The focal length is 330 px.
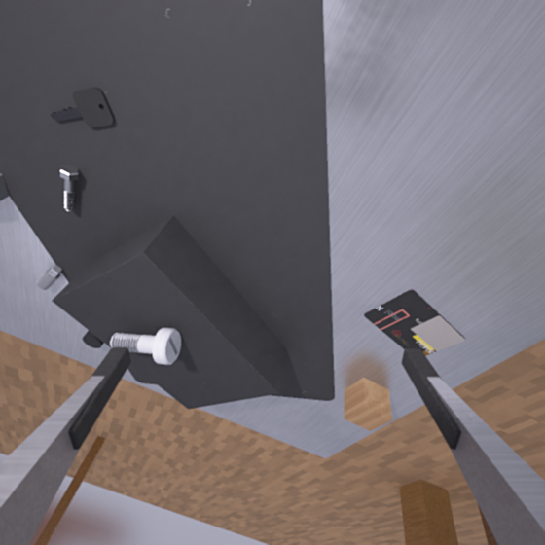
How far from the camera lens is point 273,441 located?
2136 mm

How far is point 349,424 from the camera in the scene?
45.5 cm

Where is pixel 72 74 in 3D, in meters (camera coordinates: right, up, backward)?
(-0.136, 0.135, -0.222)

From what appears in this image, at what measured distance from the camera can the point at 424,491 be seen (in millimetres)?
2050

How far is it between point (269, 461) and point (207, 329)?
2.473 meters

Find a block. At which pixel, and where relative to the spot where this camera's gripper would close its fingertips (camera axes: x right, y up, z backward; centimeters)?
(367, 405), offset (10.6, -11.3, -23.0)

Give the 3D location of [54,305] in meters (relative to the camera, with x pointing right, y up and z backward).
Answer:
(-0.268, -0.040, -0.400)

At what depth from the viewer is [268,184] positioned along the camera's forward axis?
0.247m

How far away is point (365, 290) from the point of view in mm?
297

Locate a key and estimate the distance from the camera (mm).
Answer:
(89, 108), 231 mm

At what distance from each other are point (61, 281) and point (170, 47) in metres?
0.285

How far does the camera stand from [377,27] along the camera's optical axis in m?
0.178

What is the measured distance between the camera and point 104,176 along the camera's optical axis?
0.269 meters

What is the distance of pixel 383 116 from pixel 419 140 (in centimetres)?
2.9

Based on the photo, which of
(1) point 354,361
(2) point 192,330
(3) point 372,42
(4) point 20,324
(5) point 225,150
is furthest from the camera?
(4) point 20,324

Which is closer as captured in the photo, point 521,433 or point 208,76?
point 208,76

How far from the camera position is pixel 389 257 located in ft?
0.885

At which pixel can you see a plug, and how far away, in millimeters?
(49, 277), 348 millimeters

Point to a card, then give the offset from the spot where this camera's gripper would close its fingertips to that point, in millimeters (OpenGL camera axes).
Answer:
(414, 323), offset (137, -17, -185)

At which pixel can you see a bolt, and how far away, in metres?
(155, 345), 0.268 metres

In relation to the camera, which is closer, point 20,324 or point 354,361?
point 354,361

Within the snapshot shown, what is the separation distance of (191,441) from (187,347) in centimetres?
244.1

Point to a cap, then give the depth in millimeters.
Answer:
(91, 341), 406 millimeters
